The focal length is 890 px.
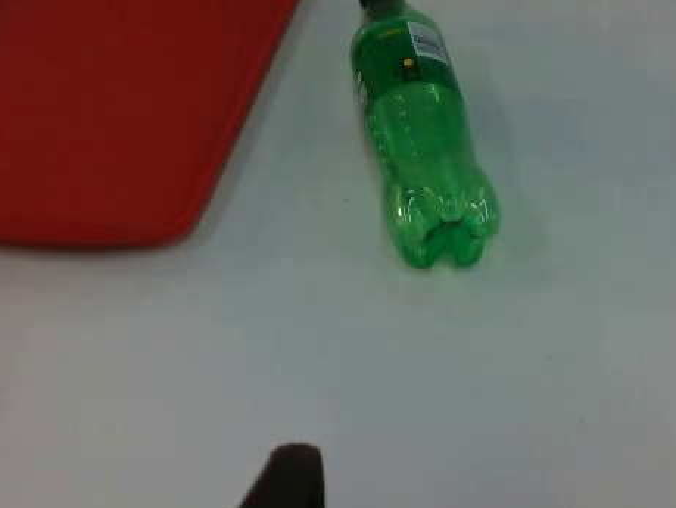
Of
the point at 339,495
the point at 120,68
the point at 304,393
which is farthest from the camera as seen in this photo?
the point at 120,68

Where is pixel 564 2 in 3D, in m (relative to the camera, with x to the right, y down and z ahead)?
(0.163, -0.181, 0.645)

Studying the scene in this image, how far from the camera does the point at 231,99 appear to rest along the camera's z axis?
0.589 metres

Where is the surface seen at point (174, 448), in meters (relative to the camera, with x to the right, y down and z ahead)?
(-0.078, 0.093, 0.432)

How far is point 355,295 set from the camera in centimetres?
48.5

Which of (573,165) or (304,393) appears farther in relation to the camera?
(573,165)

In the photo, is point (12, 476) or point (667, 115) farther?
point (667, 115)

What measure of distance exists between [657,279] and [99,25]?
0.417 m

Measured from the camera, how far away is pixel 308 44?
627 mm

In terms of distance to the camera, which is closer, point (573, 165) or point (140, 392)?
point (140, 392)

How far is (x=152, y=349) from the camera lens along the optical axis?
1.540ft

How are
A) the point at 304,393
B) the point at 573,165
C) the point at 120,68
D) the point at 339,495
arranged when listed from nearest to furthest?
the point at 339,495
the point at 304,393
the point at 573,165
the point at 120,68

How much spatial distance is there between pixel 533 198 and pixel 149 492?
0.270m

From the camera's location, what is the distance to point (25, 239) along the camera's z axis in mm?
505

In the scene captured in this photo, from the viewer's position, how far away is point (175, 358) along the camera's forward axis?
464mm

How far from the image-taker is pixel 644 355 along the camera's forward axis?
451 millimetres

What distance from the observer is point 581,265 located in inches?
19.31

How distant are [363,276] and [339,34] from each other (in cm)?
21.9

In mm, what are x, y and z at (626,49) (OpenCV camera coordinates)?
(195, -139, 608)

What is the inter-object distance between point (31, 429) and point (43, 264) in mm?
105

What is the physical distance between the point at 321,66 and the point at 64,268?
222 mm

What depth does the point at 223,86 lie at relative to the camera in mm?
598

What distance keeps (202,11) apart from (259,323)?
281 millimetres
